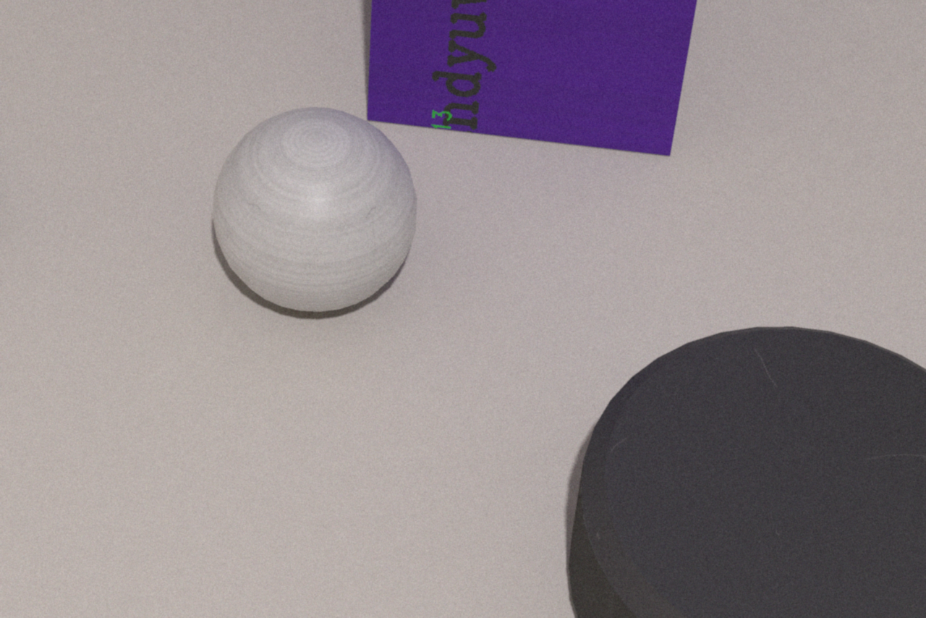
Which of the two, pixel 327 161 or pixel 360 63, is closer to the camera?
pixel 327 161

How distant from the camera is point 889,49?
60.6 cm

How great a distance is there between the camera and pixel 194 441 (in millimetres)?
521

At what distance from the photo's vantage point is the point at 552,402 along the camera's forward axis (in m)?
0.533

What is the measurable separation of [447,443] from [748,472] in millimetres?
72

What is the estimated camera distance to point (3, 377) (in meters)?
0.529

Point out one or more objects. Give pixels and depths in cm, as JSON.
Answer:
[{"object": "ball", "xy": [315, 209], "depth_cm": 51.3}]

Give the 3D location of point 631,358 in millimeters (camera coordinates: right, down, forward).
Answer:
(36, 11, 542)

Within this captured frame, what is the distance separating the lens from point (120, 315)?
54.1 cm

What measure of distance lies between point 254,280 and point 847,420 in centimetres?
12.5

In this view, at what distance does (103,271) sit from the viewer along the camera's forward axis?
54.9 centimetres

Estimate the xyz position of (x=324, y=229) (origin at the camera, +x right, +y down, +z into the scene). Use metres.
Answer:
(-0.028, -0.016, 0.514)

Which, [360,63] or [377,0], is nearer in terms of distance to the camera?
[377,0]

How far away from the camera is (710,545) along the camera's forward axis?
1.539 ft

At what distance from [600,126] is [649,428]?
0.109 meters

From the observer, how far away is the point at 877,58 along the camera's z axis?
60.4 cm

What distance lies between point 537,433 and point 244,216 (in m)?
0.075

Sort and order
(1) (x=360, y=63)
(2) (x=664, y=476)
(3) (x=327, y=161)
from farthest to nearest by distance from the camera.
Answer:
(1) (x=360, y=63)
(3) (x=327, y=161)
(2) (x=664, y=476)
